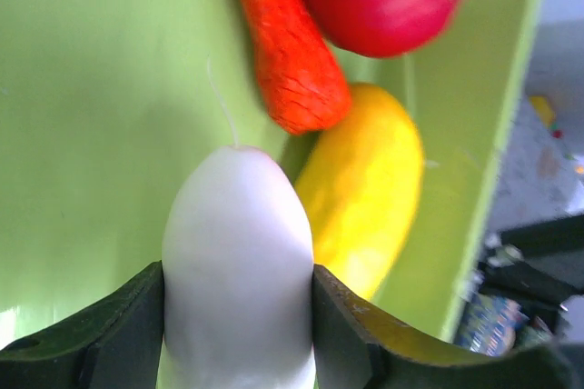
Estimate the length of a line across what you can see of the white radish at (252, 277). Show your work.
True size ≈ 4.8 cm
Endpoints: (165, 278), (312, 277)
Apparent size = sqrt((312 - 165)^2 + (278 - 277)^2) = 147 px
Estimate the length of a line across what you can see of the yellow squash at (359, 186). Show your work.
True size ≈ 6.3 cm
Endpoints: (308, 159), (415, 216)
Apparent size = sqrt((415 - 308)^2 + (216 - 159)^2) = 121 px
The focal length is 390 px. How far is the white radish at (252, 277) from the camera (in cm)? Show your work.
Distance from the camera = focal length * true size / apparent size = 390 * 4.8 / 147 = 12.7 cm
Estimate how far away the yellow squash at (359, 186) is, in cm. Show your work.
Distance from the camera = focal length * true size / apparent size = 390 * 6.3 / 121 = 20.3 cm
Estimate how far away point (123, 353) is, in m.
0.089
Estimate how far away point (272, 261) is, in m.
0.118
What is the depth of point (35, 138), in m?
0.145
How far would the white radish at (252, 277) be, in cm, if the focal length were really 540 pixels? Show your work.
Distance from the camera = focal length * true size / apparent size = 540 * 4.8 / 147 = 17.6 cm
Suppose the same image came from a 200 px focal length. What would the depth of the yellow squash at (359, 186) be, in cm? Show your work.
Distance from the camera = focal length * true size / apparent size = 200 * 6.3 / 121 = 10.4 cm
